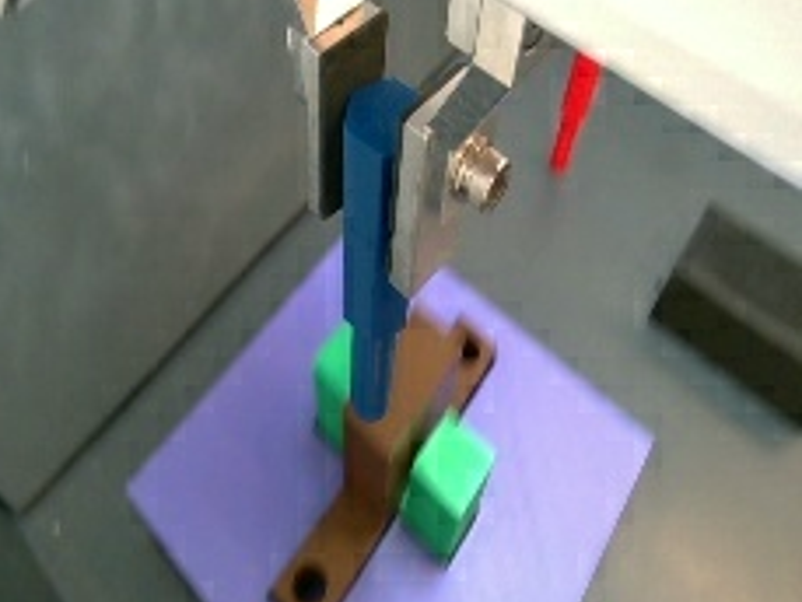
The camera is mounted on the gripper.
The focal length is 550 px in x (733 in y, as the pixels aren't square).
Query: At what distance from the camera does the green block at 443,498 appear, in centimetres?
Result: 26.7 centimetres
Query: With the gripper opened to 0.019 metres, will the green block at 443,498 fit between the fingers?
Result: no
